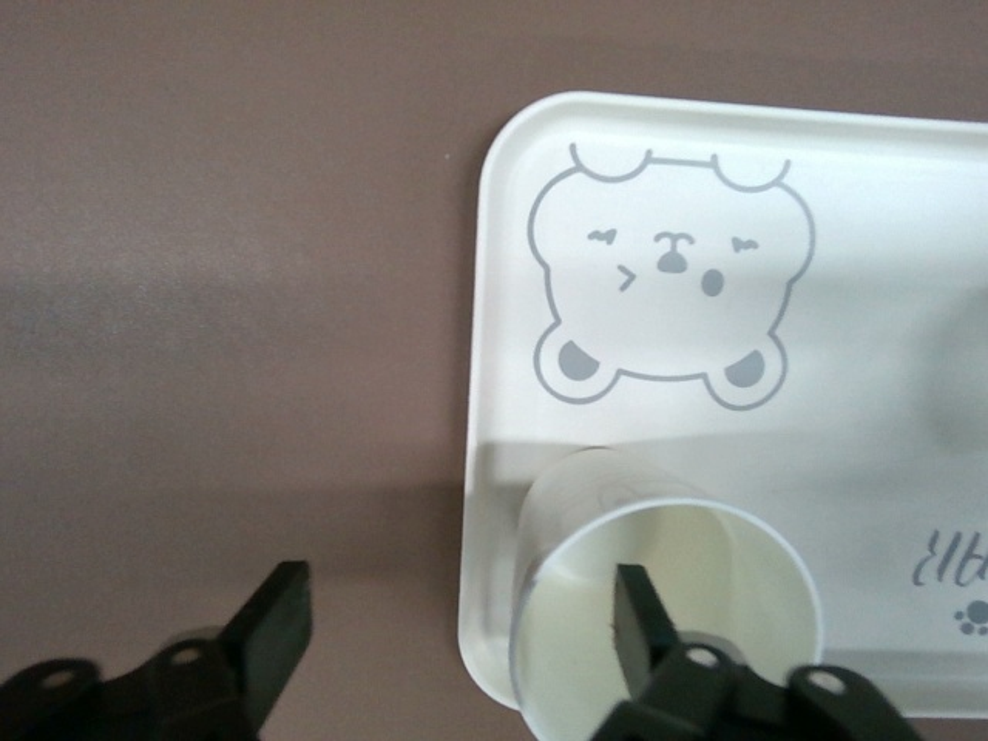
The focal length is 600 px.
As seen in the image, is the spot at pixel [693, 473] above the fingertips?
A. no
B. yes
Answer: B. yes
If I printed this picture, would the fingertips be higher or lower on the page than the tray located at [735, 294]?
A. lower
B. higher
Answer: A. lower
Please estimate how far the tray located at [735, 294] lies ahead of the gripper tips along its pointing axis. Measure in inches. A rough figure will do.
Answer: 2 in
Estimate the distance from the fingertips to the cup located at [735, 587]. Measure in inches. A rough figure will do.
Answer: 3 in
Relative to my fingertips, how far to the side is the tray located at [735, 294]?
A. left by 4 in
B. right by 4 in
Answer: B. right by 4 in
